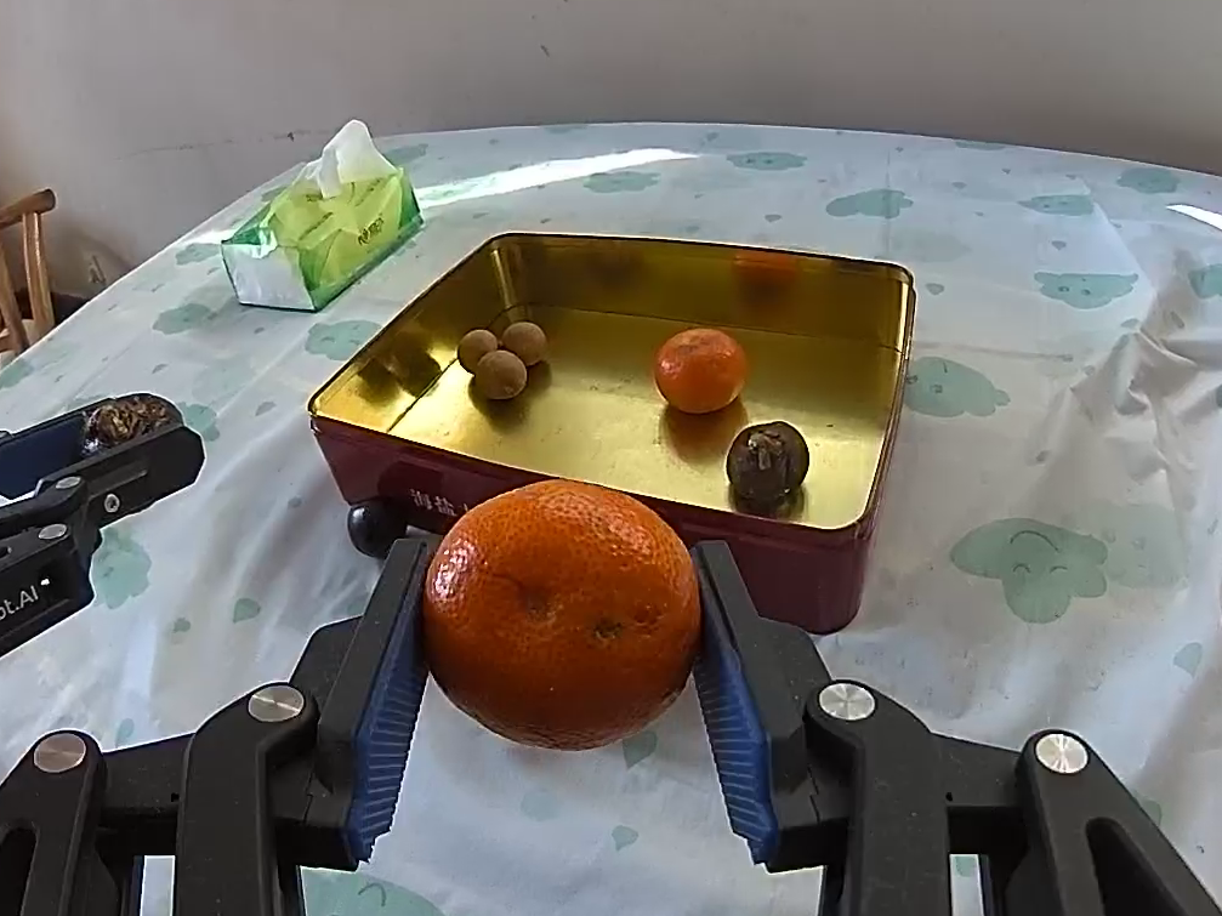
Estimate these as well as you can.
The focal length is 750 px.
Prompt: To crop away whatever lies beyond the large orange at (561, 593), on the side opposite the small dark round fruit at (769, 456), which edge of the image would you trim, left or right?
Response: Left

Prompt: Sweeping upward from the bottom border of the picture, would the small orange fruit at (702, 363) be reached after the large orange at (561, 593)?
Response: Yes

Prompt: If something were placed exactly halfway between the small dark round fruit at (769, 456) and the large orange at (561, 593), would it appear to the right of the small dark round fruit at (769, 456)?
Response: No

